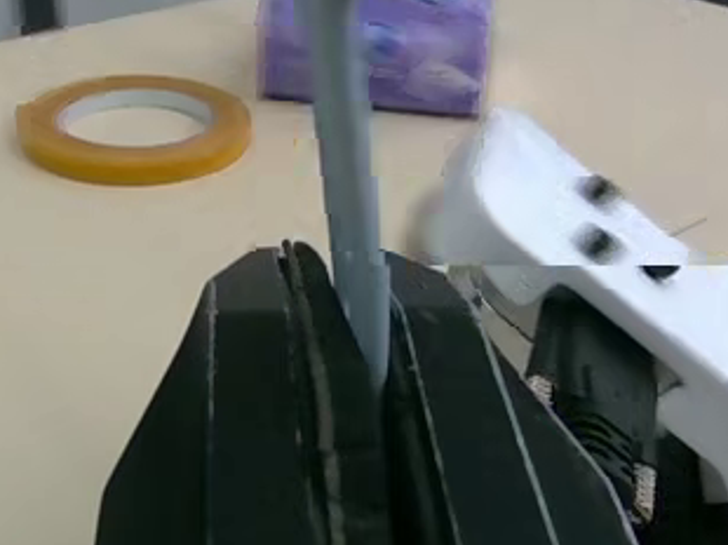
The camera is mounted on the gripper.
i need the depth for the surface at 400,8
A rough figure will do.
Depth: 51 cm.

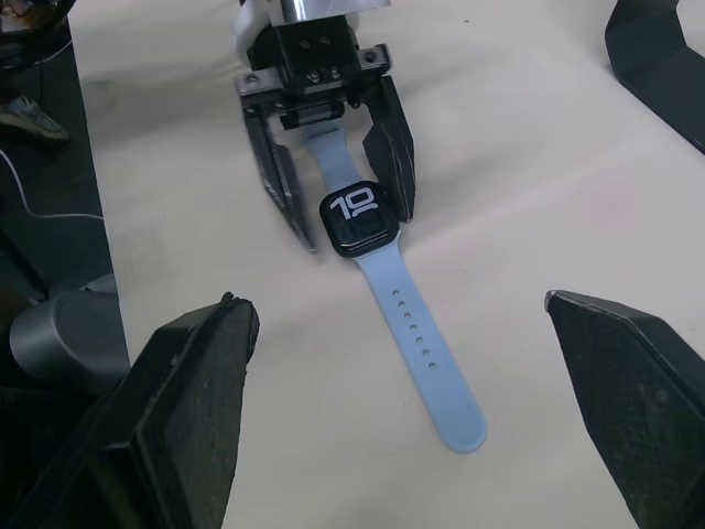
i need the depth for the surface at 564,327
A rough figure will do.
Depth: 9 cm.

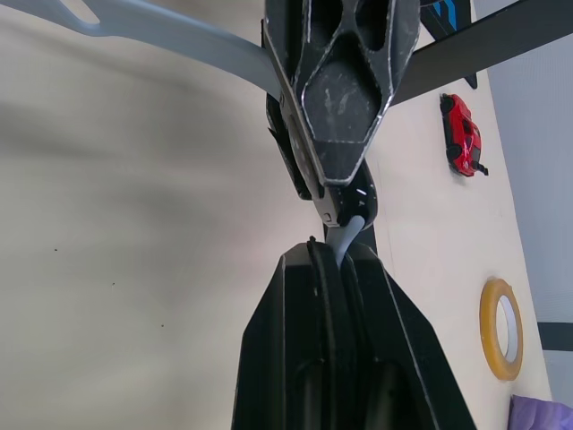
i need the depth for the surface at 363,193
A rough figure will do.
Depth: 7 cm.

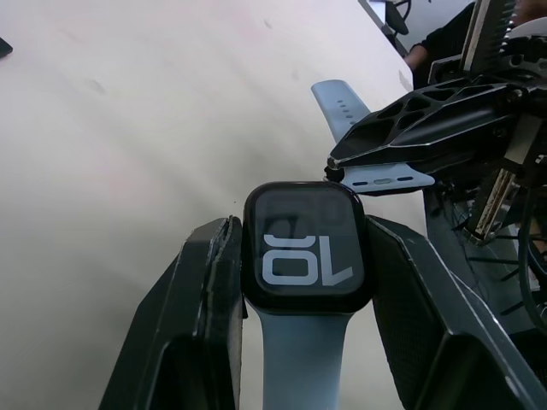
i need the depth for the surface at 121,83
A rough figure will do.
Depth: 17 cm.

